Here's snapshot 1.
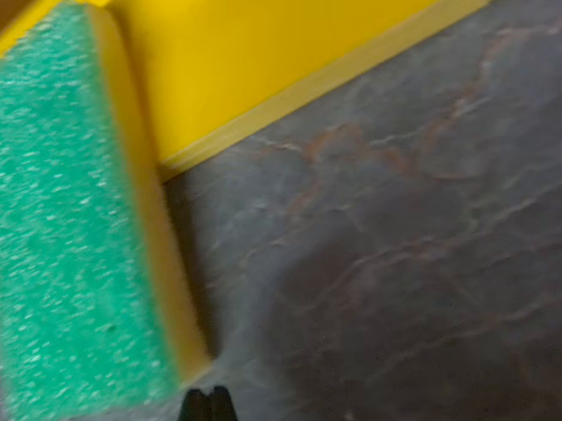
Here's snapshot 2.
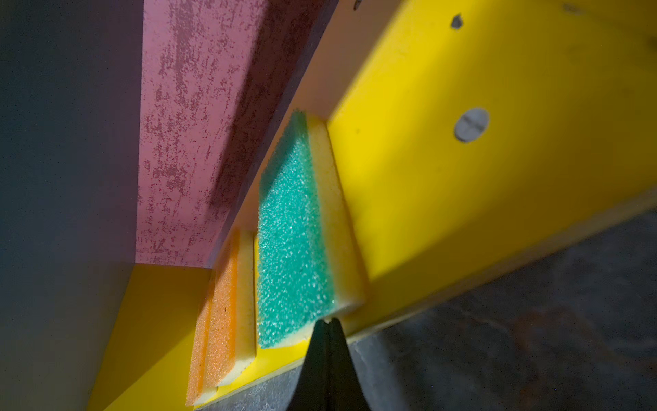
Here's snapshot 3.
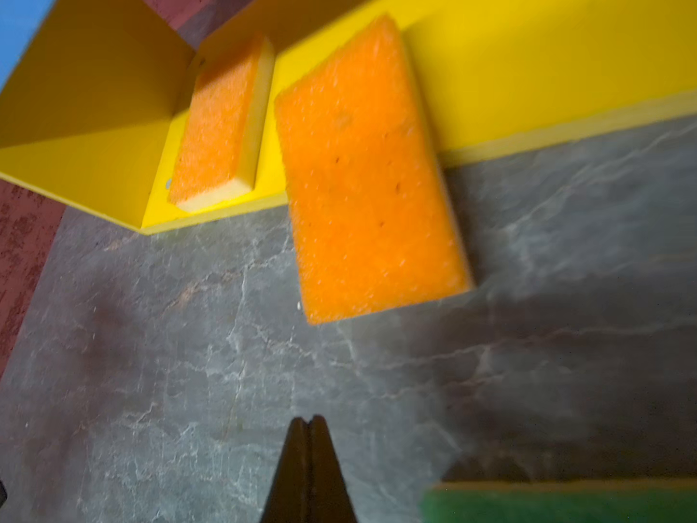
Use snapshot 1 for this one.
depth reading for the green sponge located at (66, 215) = 4.5 inches.
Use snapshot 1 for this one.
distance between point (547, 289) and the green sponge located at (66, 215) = 4.7 inches.
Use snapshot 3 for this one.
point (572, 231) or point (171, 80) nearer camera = Point (572, 231).
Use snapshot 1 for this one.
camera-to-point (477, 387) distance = 4.0 inches.
